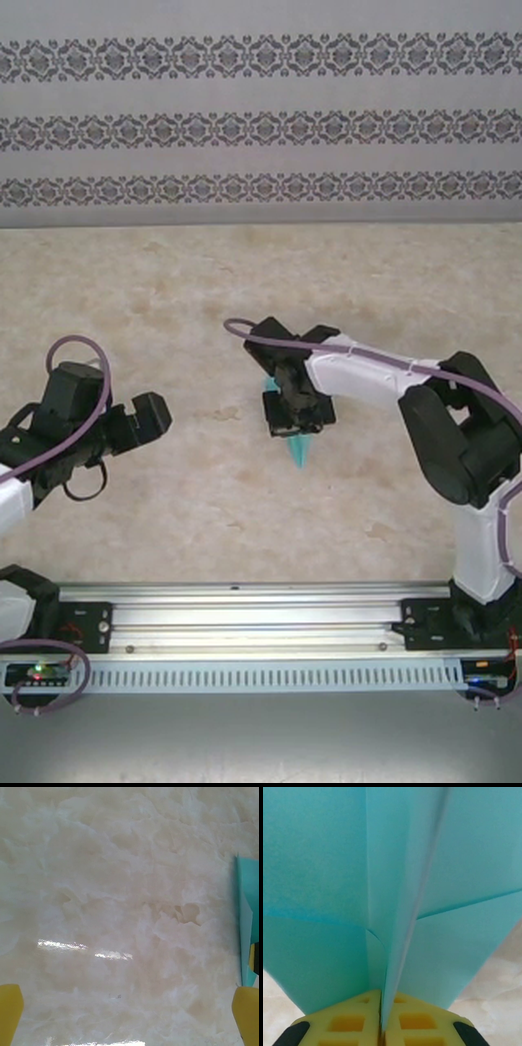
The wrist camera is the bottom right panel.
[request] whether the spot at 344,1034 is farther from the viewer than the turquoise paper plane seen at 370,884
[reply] No.
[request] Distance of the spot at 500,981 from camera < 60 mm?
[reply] No.
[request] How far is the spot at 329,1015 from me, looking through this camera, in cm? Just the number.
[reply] 6.6
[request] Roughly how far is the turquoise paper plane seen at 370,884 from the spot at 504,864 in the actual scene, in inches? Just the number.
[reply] 2.1
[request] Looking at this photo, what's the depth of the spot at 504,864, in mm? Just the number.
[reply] 85
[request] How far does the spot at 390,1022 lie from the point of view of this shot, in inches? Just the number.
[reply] 2.5
